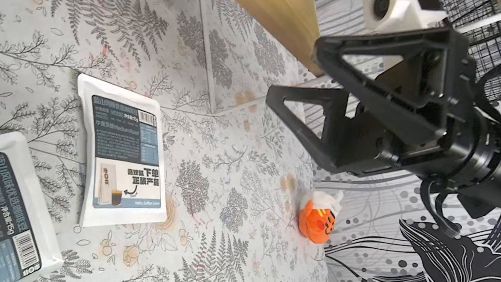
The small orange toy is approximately 7 cm in width.
